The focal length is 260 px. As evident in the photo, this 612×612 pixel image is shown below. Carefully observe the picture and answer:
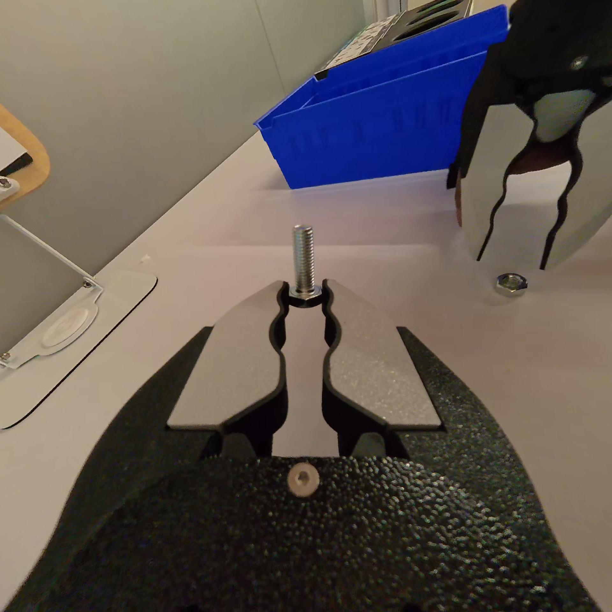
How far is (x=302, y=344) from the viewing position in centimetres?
20.9

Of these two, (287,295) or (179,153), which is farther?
(179,153)

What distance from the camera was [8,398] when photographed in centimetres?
28.8

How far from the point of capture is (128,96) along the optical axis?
1.568 feet

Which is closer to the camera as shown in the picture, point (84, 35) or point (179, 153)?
point (84, 35)

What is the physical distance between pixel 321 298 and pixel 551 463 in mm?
131

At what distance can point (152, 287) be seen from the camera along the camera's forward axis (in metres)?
0.348

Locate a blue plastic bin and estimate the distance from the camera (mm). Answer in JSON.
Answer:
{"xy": [371, 129], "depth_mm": 298}

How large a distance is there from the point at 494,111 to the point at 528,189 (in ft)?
0.422

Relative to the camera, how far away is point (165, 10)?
1.707 ft

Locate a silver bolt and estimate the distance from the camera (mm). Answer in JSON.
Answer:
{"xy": [302, 261], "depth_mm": 114}

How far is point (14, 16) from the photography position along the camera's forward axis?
0.351 metres

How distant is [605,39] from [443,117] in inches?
6.05

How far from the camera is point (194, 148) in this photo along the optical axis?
0.606m

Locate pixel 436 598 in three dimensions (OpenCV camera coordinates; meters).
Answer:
(0.019, 0.043, 0.038)

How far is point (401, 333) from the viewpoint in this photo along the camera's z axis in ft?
0.309

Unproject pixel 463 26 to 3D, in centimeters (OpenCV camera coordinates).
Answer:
(20.6, -36.5, 33.5)

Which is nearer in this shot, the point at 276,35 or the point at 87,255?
the point at 87,255

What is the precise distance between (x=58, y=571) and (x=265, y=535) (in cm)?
3.4

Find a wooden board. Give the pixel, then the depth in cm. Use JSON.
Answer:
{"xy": [32, 168], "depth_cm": 32.3}
